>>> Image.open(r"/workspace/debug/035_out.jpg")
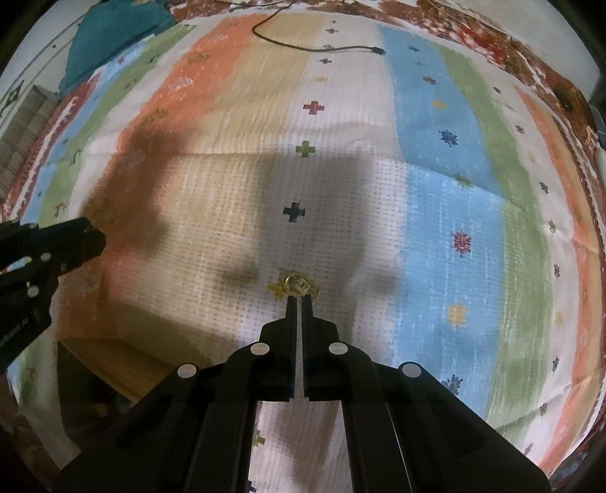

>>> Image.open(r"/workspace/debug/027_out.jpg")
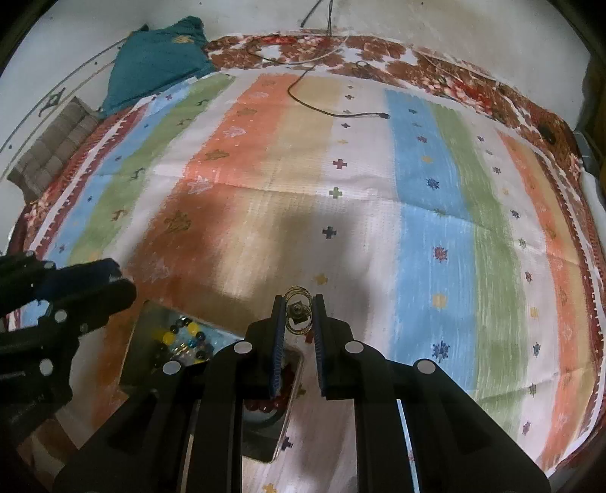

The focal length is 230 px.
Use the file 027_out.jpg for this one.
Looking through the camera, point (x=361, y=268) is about 242 mm away.
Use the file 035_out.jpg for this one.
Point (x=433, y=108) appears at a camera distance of 202 mm.
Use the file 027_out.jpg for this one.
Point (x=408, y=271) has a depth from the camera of 238 mm.
